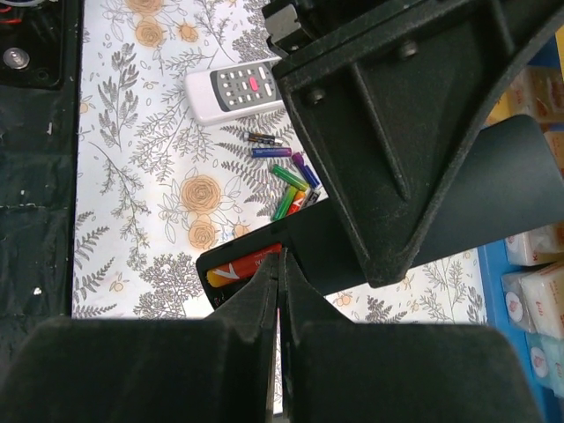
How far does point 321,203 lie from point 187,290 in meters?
0.238

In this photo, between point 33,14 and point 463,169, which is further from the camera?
point 33,14

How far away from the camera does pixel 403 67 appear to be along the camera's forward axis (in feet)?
0.343

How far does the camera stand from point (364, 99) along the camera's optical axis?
0.105 meters

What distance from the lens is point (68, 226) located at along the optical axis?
1.040 ft

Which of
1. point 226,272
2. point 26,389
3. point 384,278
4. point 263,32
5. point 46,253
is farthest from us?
point 263,32

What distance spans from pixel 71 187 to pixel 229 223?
15.1cm

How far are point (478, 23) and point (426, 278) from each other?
361mm

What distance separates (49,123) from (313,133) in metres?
0.315

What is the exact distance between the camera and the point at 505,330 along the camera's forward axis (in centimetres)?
42.1

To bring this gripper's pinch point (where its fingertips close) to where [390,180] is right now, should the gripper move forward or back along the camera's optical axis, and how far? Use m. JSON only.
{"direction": "back", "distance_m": 0.033}

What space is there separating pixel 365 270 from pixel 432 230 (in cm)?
2.8

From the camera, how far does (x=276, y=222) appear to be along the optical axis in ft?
0.499

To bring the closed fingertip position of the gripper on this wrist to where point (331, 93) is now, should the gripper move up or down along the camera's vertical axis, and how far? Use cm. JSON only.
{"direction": "up", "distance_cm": 5.9}

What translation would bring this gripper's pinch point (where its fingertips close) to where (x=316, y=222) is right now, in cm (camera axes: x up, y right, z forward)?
(1.6, 1.5, -0.8)

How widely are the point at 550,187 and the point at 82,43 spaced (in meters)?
0.395

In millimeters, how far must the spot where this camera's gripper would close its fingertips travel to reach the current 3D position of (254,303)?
60

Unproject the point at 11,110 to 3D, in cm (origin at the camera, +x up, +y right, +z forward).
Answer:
(9.6, -24.9, 31.4)

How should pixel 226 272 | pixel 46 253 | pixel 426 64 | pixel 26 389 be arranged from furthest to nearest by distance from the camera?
pixel 46 253
pixel 226 272
pixel 426 64
pixel 26 389

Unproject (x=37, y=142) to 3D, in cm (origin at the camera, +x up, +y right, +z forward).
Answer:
(6.8, -22.7, 31.7)

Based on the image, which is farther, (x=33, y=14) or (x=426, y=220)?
(x=33, y=14)

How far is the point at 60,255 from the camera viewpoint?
12.31 inches

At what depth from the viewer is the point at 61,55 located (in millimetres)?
328

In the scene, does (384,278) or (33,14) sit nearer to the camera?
(384,278)

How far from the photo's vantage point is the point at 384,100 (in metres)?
0.109

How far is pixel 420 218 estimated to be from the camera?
0.117m

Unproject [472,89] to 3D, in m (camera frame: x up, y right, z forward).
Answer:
(0.037, 0.056, 0.101)
